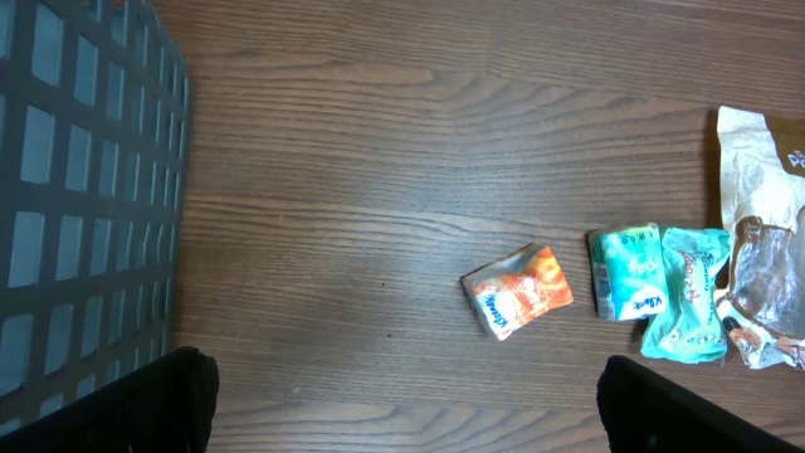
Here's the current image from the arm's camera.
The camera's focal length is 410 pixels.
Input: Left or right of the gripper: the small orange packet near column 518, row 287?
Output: right
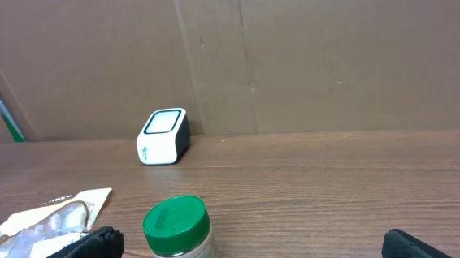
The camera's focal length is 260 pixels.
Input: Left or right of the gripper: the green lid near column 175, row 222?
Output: left
